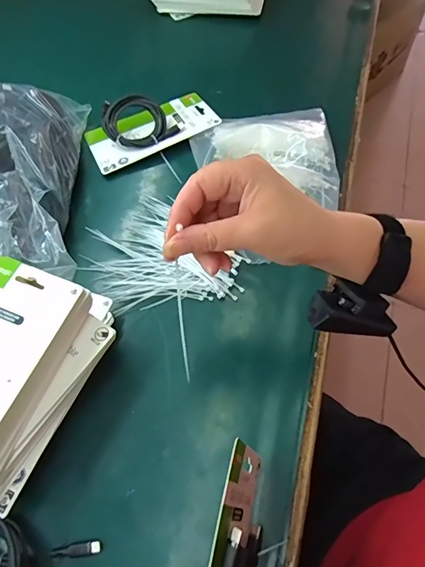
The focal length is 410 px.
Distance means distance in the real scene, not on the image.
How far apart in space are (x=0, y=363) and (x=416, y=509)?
0.352 metres

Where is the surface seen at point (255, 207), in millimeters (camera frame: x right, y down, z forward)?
(28, -49, 264)

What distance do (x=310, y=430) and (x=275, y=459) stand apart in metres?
0.042

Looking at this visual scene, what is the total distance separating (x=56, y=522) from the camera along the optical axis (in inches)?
13.75

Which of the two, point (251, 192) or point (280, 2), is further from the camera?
point (280, 2)

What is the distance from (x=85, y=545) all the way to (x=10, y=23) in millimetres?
1192

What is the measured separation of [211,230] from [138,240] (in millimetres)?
243

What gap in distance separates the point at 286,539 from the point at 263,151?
16.91 inches

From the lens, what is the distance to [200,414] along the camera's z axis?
0.397 m

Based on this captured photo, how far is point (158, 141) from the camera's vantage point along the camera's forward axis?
554 mm

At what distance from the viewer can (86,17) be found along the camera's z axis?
1.032 metres

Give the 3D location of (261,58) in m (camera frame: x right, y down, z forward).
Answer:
(0.091, -0.420, 0.760)

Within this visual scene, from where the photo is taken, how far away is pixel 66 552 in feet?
1.109

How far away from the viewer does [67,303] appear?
1.181 ft

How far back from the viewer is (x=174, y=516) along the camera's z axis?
13.70 inches

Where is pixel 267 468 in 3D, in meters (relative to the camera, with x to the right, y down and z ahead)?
(0.050, 0.168, 0.368)

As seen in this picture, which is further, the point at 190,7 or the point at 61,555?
the point at 190,7

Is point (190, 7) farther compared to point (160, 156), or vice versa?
point (190, 7)

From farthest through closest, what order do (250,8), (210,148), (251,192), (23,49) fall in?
(23,49) > (250,8) > (210,148) > (251,192)

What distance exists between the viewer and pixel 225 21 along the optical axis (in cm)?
72.9

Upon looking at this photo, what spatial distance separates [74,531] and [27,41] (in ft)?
3.856

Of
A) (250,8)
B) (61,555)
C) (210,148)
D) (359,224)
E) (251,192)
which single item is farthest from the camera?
(250,8)

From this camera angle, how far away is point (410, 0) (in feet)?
4.743
